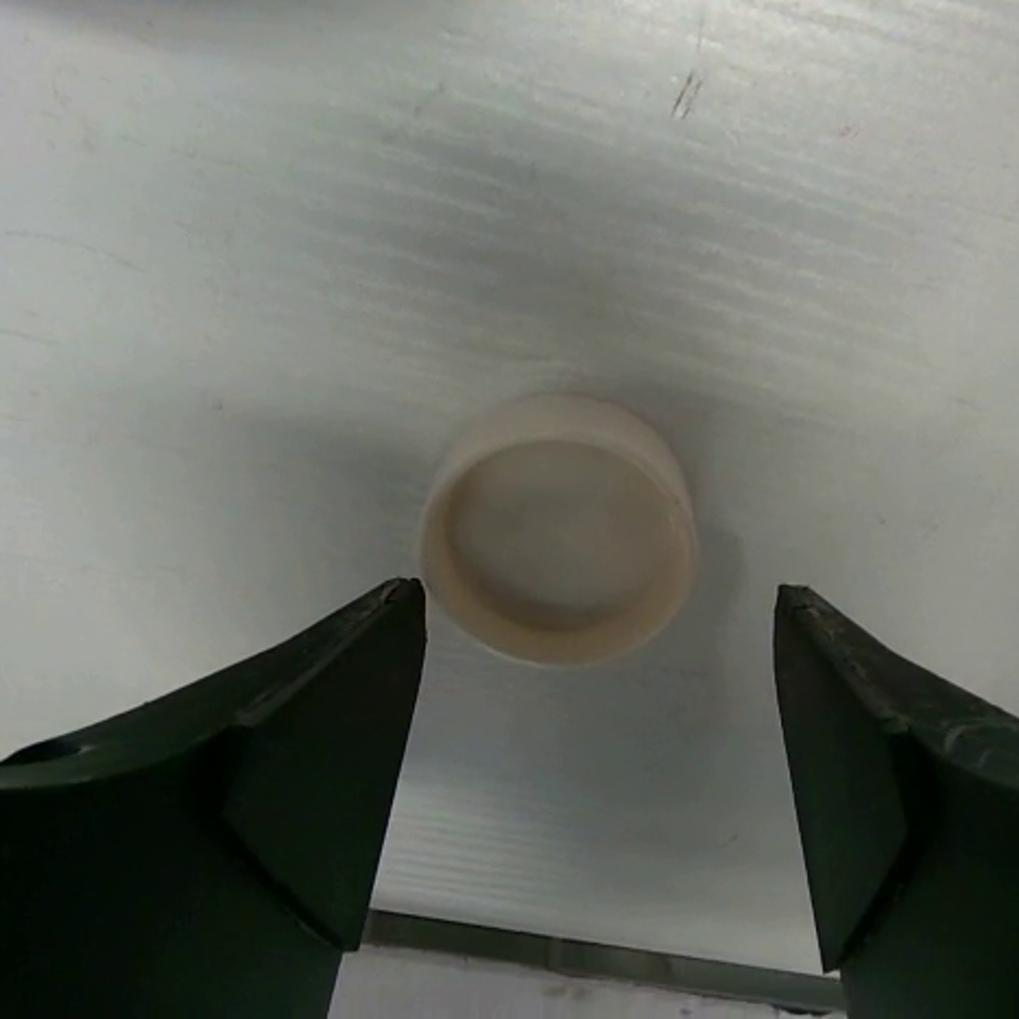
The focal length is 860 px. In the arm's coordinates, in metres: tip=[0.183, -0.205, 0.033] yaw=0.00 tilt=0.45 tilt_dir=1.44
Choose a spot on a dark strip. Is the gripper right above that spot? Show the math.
Dark strip: at (677, 974)
Going straight down, the gripper lands at: (592, 547)
Error right in the image ≈ 0.021 m
Error up in the image ≈ -0.133 m
Image right, in the arm's axes = (cos(yaw), sin(yaw)) = (cos(0.00), sin(0.00)) = (1.000, 0.000)
Image up, in the arm's axes = (-sin(yaw), cos(yaw)) = (0.000, 1.000)
Move = error right × image right + error up × image up = 0.021 × (1.000, 0.000) + (-0.133) × (0.000, 1.000) = (0.021, -0.133) m
Goal = tip + move = (0.183, -0.205) + (0.021, -0.133) = (0.204, -0.338) m
Length of the move = √(0.021² + (-0.133)²) = 0.135 m
Lined up (within 0.02 m)? 0.135 ≥ 0.02, so no
